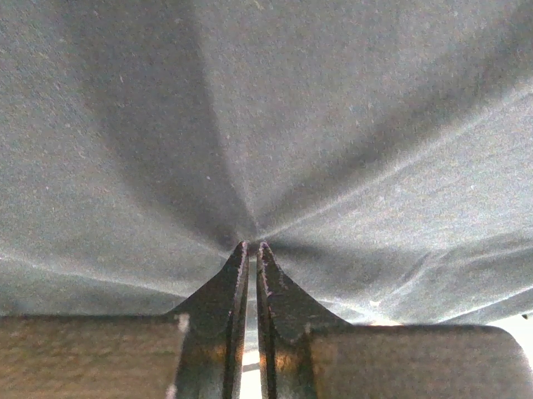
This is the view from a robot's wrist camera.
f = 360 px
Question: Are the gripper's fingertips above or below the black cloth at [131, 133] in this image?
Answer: The gripper's fingertips appear below the black cloth at [131, 133] in the image.

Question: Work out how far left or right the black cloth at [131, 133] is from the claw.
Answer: 34 mm to the left.

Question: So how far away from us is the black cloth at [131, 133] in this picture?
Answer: It's 102 mm away.

